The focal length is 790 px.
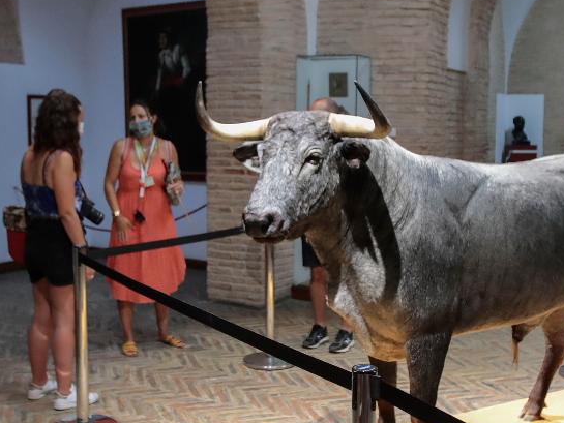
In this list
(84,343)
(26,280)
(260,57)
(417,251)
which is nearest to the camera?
(417,251)

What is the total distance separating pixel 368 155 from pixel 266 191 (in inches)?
19.0

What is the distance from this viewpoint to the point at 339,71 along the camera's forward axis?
7.54 metres

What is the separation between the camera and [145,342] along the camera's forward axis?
7133mm

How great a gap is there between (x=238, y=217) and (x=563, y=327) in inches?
170

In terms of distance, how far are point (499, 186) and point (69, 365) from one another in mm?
3092

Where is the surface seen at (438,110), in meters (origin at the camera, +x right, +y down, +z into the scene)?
(1.78, -1.16, 9.15)

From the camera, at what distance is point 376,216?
3.54 m

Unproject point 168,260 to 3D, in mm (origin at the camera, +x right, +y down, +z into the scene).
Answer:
(-1006, 429, 6961)

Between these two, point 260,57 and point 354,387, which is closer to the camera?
point 354,387

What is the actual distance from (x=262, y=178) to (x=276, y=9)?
5427 millimetres

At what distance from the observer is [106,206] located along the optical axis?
11.9 metres

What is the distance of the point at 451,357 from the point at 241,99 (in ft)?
11.1

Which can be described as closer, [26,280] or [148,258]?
[148,258]

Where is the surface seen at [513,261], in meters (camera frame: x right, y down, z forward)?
(1.11, 0.24, 3.82)

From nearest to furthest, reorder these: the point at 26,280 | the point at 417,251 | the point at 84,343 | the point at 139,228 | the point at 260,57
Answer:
1. the point at 417,251
2. the point at 84,343
3. the point at 139,228
4. the point at 260,57
5. the point at 26,280

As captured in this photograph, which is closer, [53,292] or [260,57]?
[53,292]

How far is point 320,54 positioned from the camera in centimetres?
815

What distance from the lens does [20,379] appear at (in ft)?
20.1

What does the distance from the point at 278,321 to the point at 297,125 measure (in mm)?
4862

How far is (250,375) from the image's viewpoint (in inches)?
242

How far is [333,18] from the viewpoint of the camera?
8779 mm

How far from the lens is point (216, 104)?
849 cm
